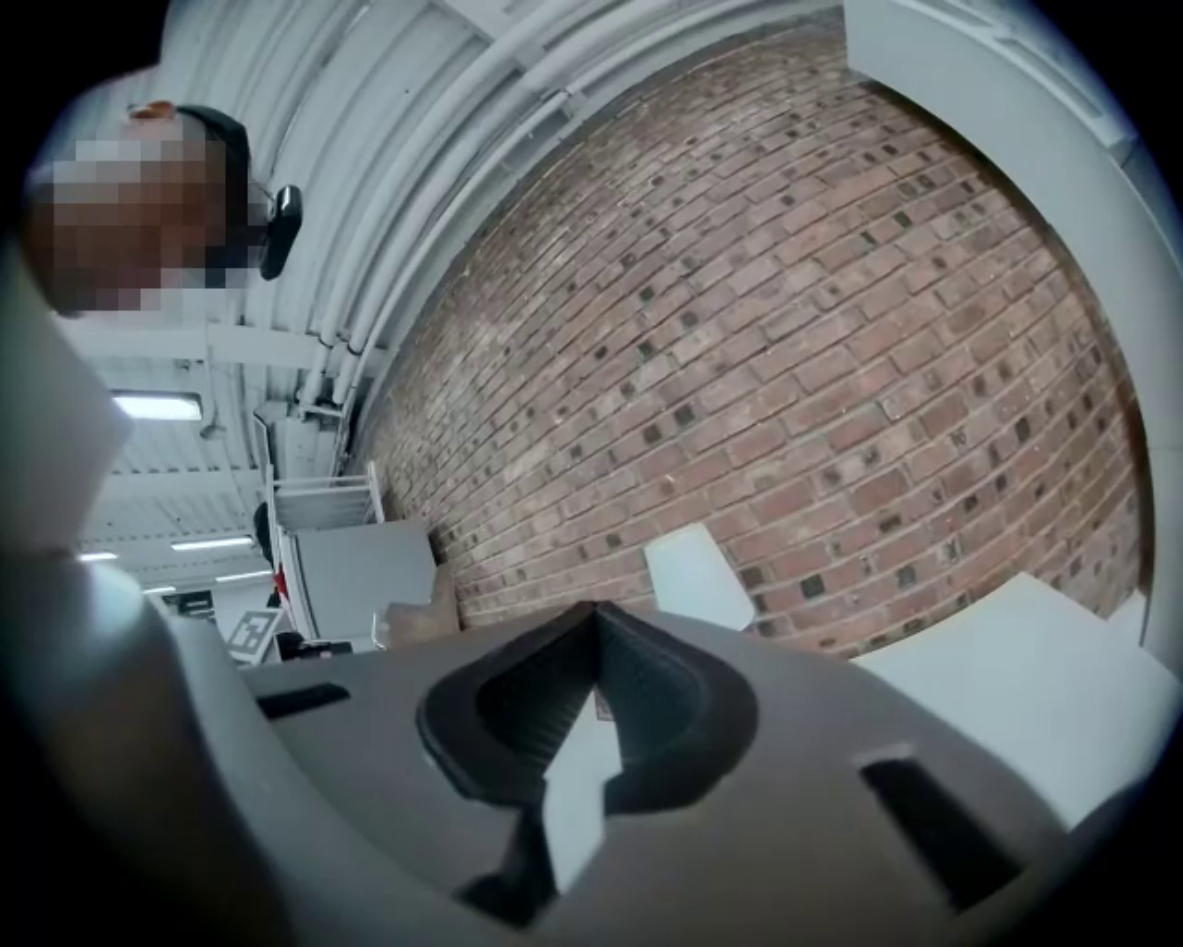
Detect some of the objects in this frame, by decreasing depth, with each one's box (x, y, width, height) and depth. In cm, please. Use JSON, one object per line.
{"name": "white pipe", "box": [333, 0, 344, 405], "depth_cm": 93.7}
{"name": "white panel", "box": [645, 523, 111, 108], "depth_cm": 40.4}

